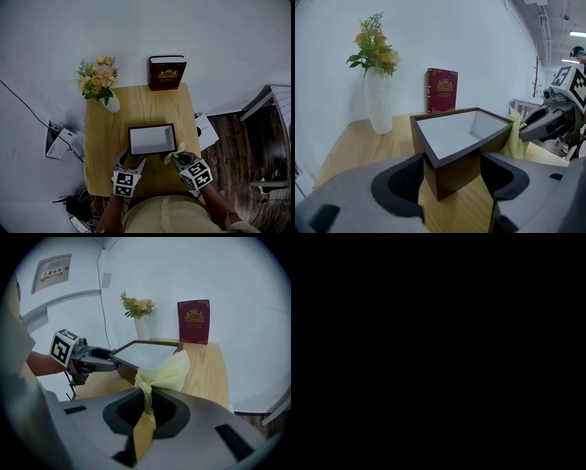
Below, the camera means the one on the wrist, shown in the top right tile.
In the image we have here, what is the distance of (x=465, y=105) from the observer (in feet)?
1.899

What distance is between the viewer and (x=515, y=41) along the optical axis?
64.0 centimetres

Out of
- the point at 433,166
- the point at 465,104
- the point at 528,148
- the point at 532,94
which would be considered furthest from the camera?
the point at 532,94

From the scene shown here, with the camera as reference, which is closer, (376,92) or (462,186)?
(462,186)

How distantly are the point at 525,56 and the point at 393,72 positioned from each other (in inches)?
75.30

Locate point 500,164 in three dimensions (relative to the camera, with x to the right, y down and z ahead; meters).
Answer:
(0.056, 0.048, 0.066)

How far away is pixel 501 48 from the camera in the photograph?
21.92 inches

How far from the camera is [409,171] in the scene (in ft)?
0.264

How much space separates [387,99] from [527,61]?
6.809 feet

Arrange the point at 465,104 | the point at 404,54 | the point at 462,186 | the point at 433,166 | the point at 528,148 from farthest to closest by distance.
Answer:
1. the point at 465,104
2. the point at 404,54
3. the point at 528,148
4. the point at 462,186
5. the point at 433,166

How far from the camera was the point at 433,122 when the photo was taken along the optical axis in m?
0.187

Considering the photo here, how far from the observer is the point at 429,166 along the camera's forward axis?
10.4 cm

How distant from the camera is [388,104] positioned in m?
0.255

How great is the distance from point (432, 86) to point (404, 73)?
0.148 m

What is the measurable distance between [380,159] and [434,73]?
0.384m

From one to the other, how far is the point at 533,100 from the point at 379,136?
163.6cm

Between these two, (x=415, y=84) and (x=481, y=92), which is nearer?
(x=415, y=84)

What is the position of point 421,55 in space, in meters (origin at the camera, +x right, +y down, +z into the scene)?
(-0.100, -0.295, 0.366)

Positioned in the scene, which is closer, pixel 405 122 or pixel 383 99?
pixel 383 99

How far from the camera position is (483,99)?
640mm

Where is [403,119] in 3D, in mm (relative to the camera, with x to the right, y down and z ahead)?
(-169, 12, 383)

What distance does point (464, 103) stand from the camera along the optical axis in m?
0.571

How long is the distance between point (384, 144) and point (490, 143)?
261mm
